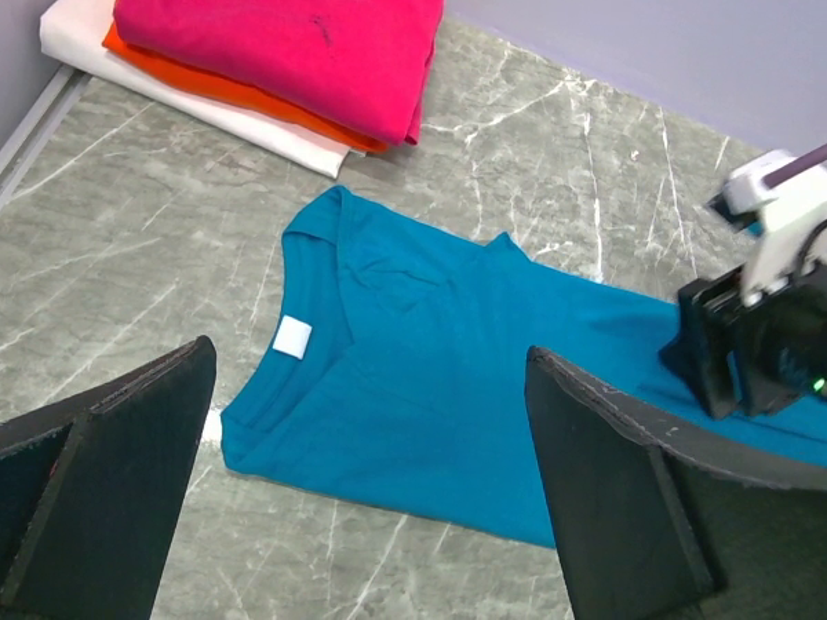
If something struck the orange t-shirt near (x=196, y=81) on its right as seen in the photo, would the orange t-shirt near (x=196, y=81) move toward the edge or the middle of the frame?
the edge
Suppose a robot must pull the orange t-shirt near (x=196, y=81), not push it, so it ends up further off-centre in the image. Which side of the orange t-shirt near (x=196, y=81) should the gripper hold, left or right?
left
